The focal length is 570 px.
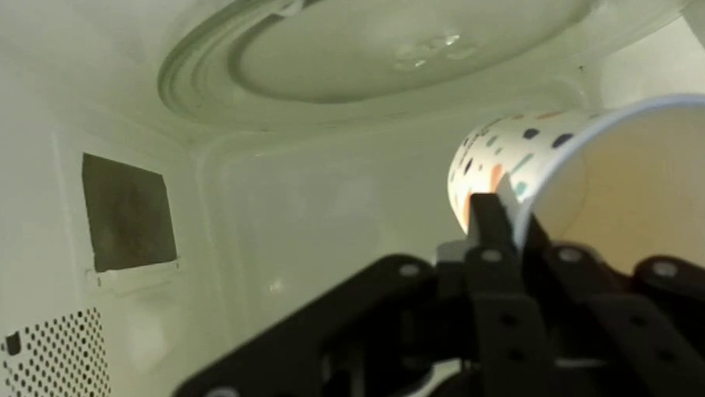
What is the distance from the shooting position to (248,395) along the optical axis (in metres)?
0.088

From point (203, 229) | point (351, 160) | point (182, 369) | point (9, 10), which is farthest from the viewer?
point (351, 160)

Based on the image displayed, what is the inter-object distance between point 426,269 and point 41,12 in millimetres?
153

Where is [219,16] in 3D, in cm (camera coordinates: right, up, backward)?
(-4.7, 6.6, -20.6)

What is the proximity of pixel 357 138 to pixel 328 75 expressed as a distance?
0.528 ft

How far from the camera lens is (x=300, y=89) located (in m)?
0.318

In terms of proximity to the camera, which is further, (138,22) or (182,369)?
(182,369)

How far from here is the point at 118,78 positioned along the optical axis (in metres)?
0.255

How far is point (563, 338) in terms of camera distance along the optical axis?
4.37 inches

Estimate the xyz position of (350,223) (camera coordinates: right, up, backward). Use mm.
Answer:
(-1, -20, -458)

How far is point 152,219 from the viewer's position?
1.052 ft

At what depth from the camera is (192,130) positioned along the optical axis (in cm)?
37.3

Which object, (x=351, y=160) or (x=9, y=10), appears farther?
(x=351, y=160)

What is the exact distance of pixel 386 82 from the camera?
1.114 ft

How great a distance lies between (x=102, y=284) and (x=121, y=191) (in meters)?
0.055

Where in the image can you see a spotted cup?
[652,196]

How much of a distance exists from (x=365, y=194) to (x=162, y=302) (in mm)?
192

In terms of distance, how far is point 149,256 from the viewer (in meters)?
0.307
